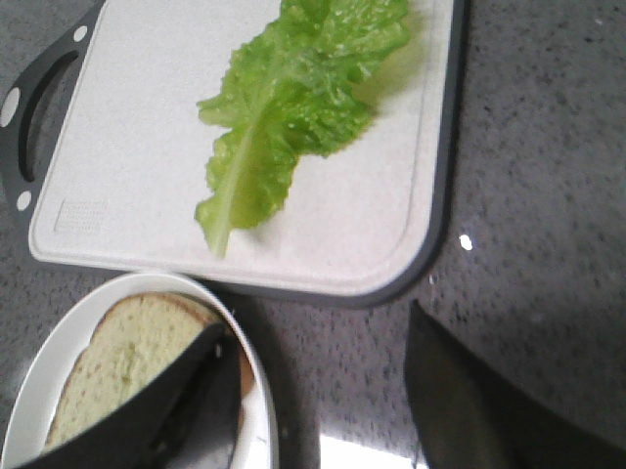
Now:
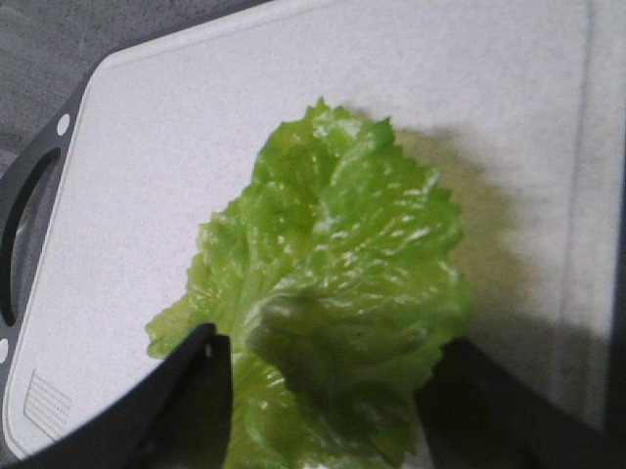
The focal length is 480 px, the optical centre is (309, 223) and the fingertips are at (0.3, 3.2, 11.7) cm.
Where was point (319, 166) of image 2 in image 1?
[321, 3]
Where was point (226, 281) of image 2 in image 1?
[252, 76]
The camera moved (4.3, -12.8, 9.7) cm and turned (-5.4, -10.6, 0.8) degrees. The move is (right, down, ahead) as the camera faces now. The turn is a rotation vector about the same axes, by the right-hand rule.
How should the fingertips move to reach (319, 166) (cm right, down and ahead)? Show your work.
Same point in image 1: (321, 3)
Lens distortion: small
Corrected for the turn = (321, 3) rotated by (5.4, 10.6, -0.8) degrees = (411, -61)
Shift in y = -61 - 166 = -227 px
Pixels from centre = -61 - 223 = -284 px
Depth = (focal length * move down - pixels from centre * move ahead) / shift = (480 * (-12.8) - (-284) * 9.7) / (-227) = (-6144 - (-2754.8)) / (-227) = -3389.2 / (-227) = 14.9 cm
Right of the camera = (x - centre x) * depth / focal length = (319 - 309) * 14.9 / 480 = 0.3 cm
Down from the camera = (y - centre y) * depth / focal length = (166 - 223) * 14.9 / 480 = -1.8 cm
Offset = (right, down, depth) - fingertips = (0.3, -1.8, 14.9) - (0.3, 3.2, 11.7) = (0.0, -5.0, 3.2) cm
Between the fingers? no
